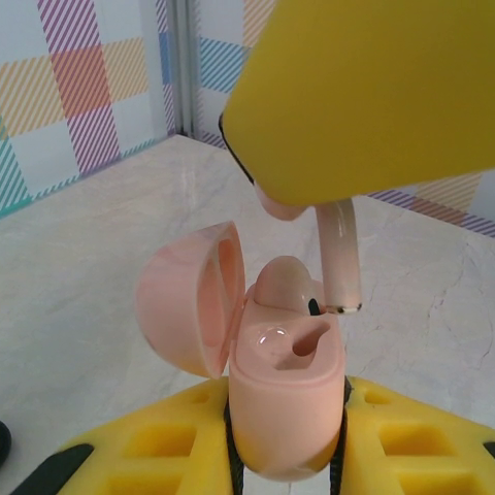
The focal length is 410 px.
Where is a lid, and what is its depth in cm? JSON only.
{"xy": [190, 291], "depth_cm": 6.8}
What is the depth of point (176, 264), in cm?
7.2
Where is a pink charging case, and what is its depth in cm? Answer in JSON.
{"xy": [199, 322], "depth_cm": 6.9}
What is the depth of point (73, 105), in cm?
59.4
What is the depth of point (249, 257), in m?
0.501
